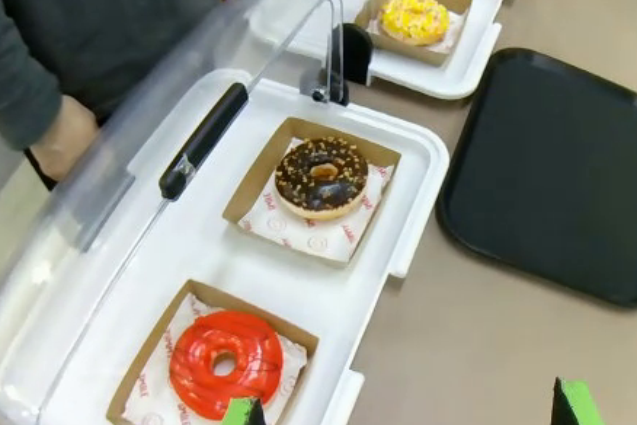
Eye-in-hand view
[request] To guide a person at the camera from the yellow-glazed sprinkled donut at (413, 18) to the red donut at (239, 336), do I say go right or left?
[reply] Left
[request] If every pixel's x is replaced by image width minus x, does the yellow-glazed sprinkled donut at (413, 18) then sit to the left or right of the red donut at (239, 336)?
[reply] Left
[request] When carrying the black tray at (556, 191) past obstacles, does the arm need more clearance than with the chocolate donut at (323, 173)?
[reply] Yes
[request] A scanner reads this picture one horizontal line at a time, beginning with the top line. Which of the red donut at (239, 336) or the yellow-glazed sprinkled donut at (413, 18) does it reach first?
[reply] The yellow-glazed sprinkled donut
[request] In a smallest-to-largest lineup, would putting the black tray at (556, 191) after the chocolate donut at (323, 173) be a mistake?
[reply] No
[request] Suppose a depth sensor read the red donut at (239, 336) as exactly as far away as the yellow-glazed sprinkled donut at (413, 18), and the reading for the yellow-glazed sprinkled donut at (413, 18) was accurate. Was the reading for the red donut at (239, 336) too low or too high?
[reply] Too high
